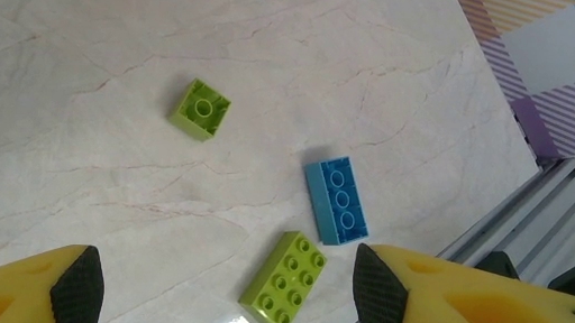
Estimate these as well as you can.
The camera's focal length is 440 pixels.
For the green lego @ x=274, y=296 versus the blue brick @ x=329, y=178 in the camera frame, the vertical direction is down.
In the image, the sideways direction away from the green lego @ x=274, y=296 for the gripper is left.
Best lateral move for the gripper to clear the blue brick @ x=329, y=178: left.
